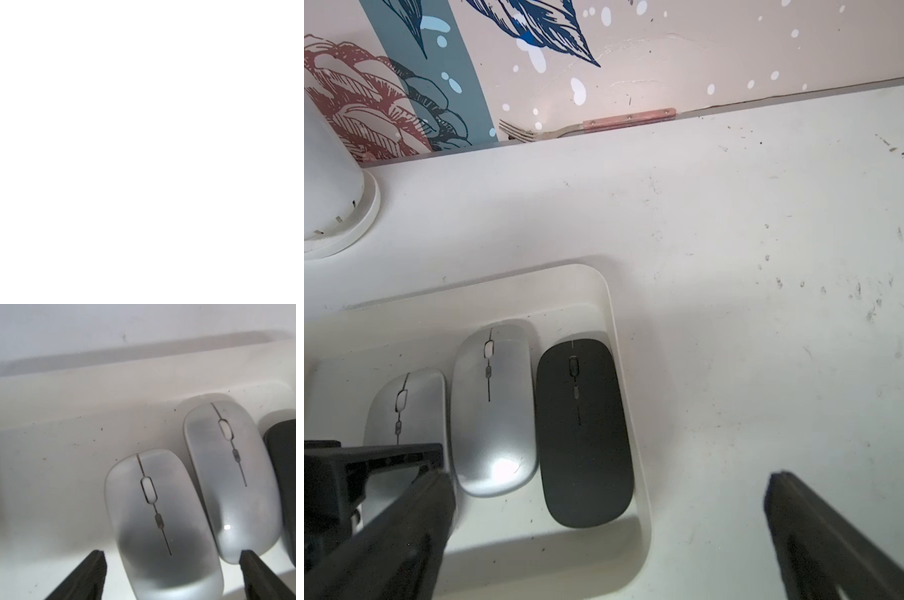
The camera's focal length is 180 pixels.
Q1. I want to touch the silver mouse at x=159, y=522. How should I move, in my own frame? Answer in meters.
A1. 0.009 to the left / 0.007 up / 0.016 forward

